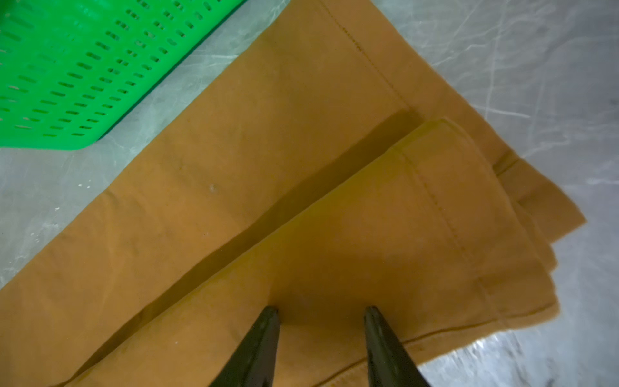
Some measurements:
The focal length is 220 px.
sideways + vertical offset from gripper axis to the cuffs at (468, 218)
[mm] No need to be exact. Leave out the unit. Use signs: + is right and up. (+60, +41)
The cuffs at (468, 218) — how far ahead of the fingertips along the approach axis? [mm] No need to be exact. Leave out the unit. 11
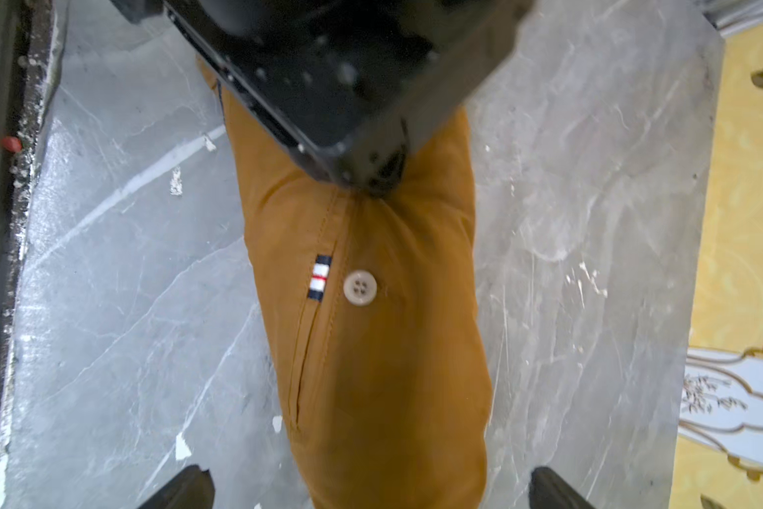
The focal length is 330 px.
sideways + vertical offset from gripper axis to the small striped tag at (322, 276)
[mm] No need to be exact. Leave out the unit. Use signs: + is right and up. (-16, +35)
The small striped tag at (322, 276) — how far ahead of the fingertips along the approach axis? [mm] No need to be exact. Leave out the unit. 59
